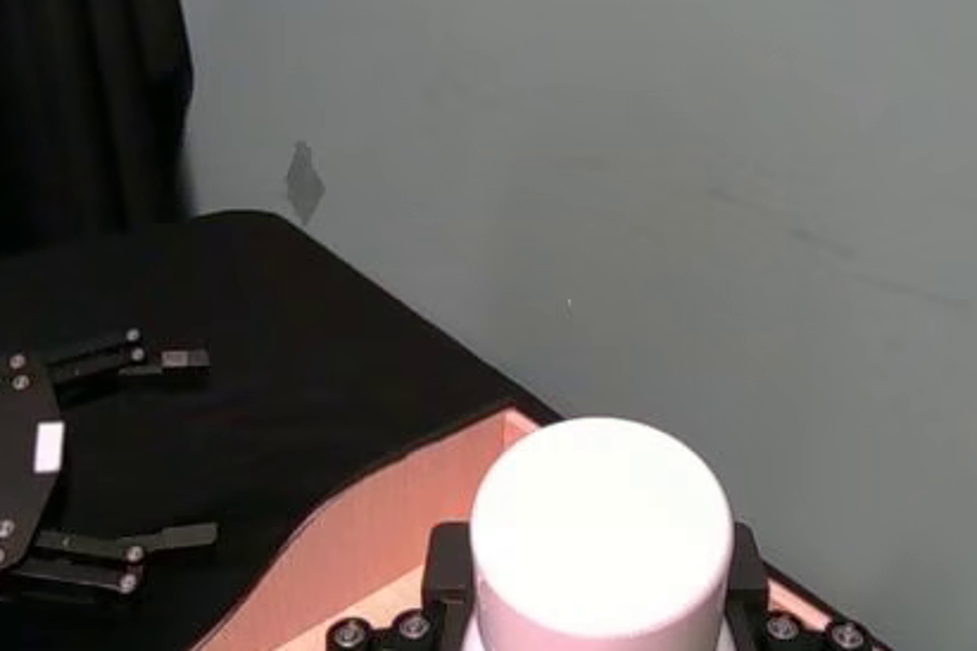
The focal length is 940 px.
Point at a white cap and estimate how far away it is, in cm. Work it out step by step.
Pixel: (604, 561)
Edges: (474, 572), (728, 572)
Span in pixels = 728 - 474 = 254 px
True span ≈ 3.2 cm
Distance = focal length × true span / span in pixels = 940 × 3.2 / 254 = 11.8 cm
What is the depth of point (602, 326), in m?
0.563
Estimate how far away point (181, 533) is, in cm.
32.2
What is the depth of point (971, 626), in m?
0.420
